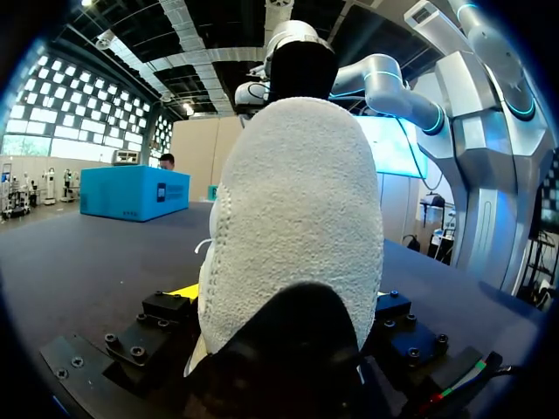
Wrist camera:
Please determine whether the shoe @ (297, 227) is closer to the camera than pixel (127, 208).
yep
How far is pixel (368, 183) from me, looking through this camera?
approx. 6.6 cm
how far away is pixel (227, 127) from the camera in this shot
approx. 224.6 cm
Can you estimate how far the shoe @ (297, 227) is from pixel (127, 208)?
approx. 49.1 cm
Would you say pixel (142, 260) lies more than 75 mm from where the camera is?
yep
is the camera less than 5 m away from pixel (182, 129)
yep
